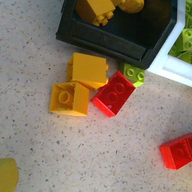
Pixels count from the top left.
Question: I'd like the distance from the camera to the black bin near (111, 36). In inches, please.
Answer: Somewhere near 8.4 in.

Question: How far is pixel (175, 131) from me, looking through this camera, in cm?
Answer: Close to 27.0 cm.

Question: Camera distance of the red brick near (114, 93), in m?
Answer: The red brick near (114, 93) sits about 0.221 m away.

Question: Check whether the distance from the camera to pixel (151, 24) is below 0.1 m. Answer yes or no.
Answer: no

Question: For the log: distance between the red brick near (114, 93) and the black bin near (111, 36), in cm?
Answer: Somewhere around 6.6 cm.

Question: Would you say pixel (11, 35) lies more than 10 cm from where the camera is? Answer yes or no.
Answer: yes

